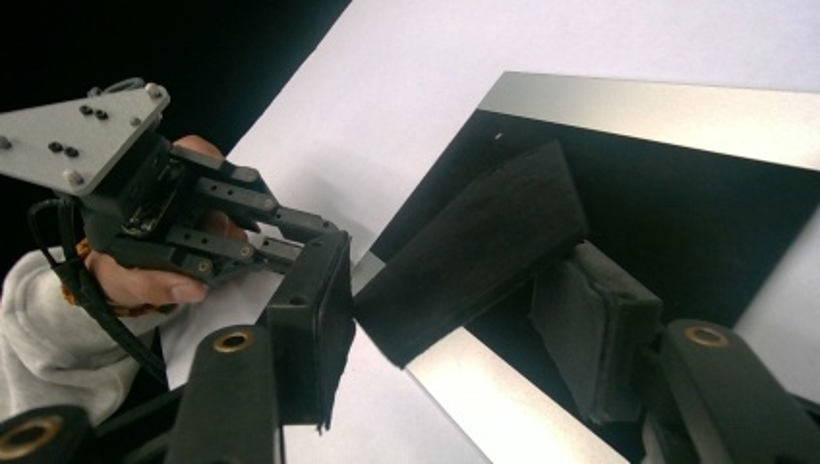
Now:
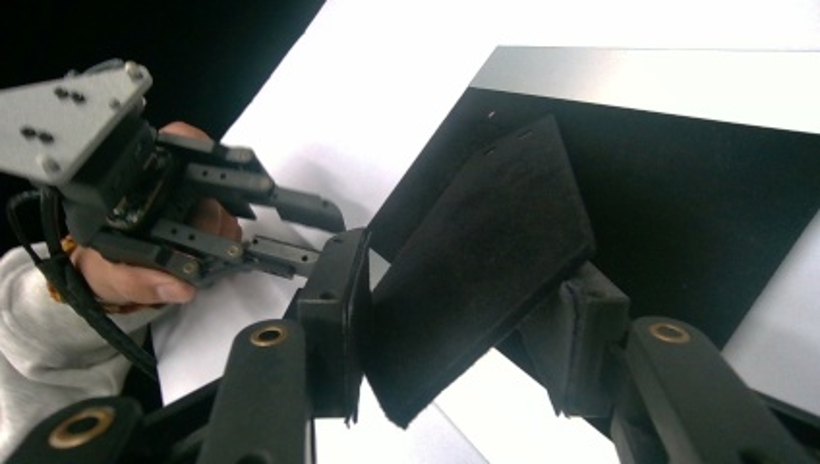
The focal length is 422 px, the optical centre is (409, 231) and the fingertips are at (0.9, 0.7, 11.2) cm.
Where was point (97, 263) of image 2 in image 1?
[111, 268]
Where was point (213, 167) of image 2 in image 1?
[221, 182]
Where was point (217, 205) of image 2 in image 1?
[225, 217]
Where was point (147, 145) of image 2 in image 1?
[163, 159]
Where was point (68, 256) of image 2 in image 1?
[82, 260]
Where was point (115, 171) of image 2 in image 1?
[133, 183]
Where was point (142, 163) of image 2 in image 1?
[157, 174]
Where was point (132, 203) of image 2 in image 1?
[146, 212]
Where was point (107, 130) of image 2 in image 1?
[127, 145]
